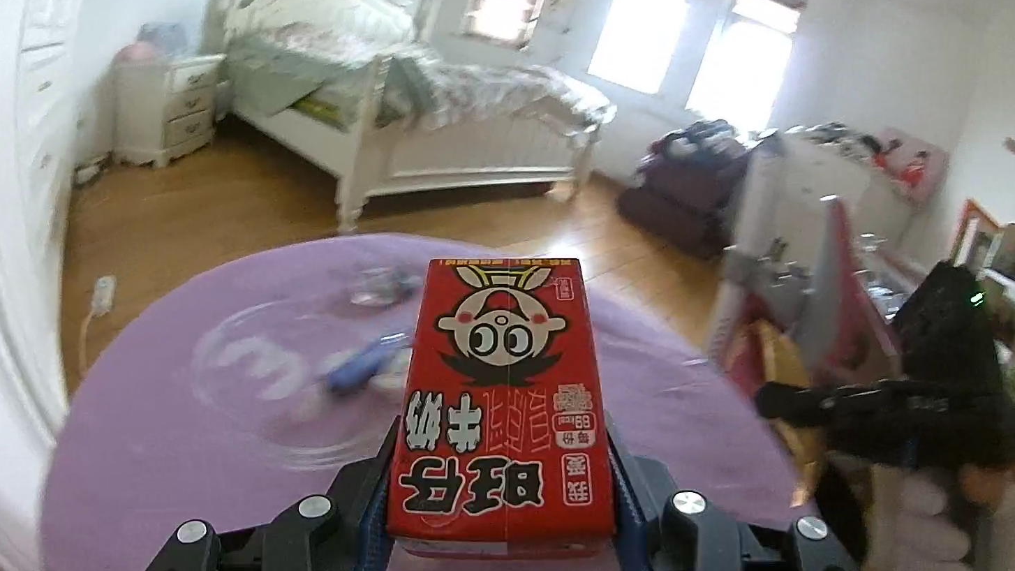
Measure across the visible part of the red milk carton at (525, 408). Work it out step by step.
Real size ≈ 4.6 cm
Edges: (403, 408), (602, 408)
Size in pixels = 602 - 403 = 199 px
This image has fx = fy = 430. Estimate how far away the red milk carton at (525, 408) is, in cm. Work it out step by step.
Distance from the camera = focal length * real size / size in pixels = 430 * 4.6 / 199 = 9.9 cm
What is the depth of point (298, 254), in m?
0.358
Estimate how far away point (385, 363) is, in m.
0.286
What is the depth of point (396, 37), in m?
3.103
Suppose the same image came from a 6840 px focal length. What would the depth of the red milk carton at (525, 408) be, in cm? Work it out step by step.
Distance from the camera = focal length * real size / size in pixels = 6840 * 4.6 / 199 = 158.1 cm
